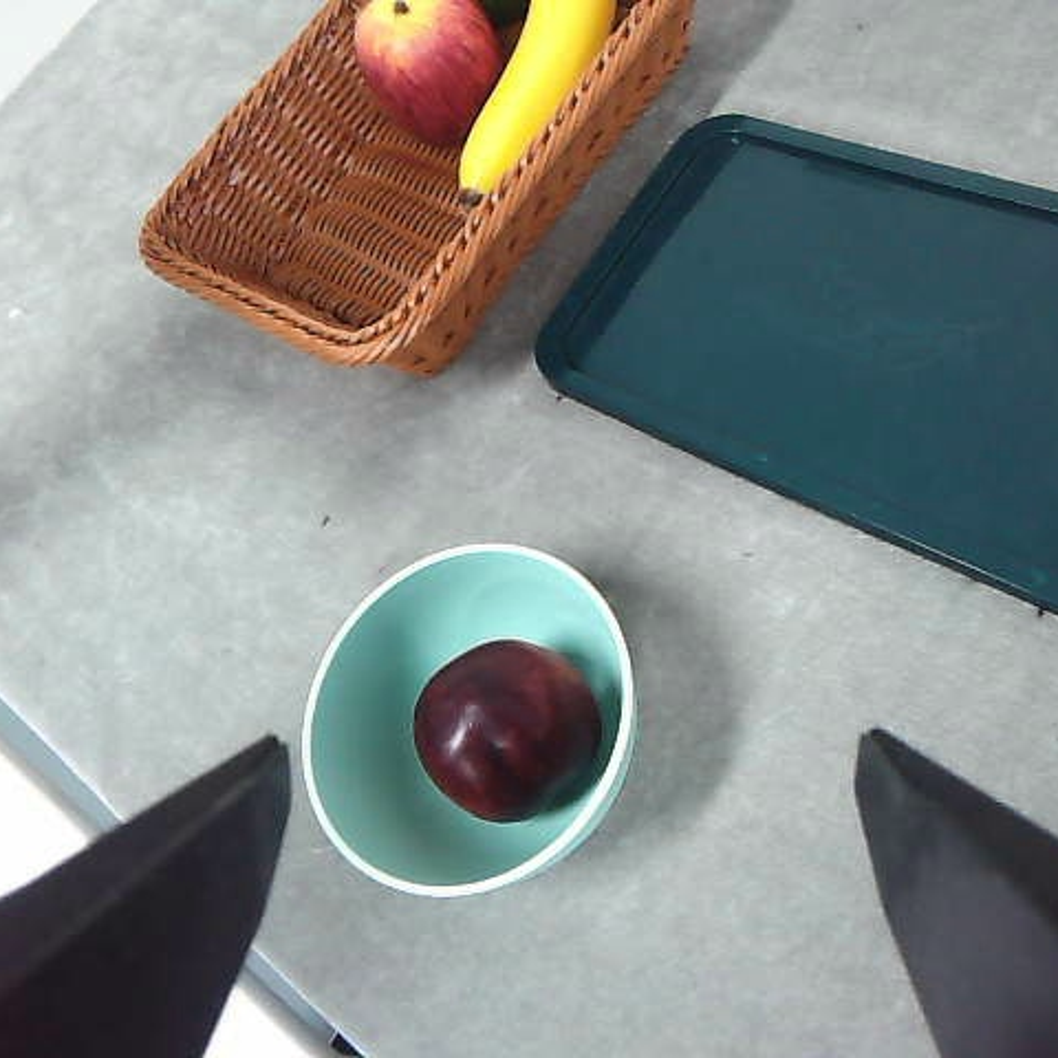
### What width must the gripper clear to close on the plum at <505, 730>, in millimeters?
approximately 60 mm

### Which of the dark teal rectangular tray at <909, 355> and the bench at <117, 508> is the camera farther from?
the bench

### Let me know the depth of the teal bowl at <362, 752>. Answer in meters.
approximately 0.355 m

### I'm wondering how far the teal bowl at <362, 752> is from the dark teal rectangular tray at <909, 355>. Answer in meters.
approximately 0.259 m

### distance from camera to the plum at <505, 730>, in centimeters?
approximately 31.5 cm

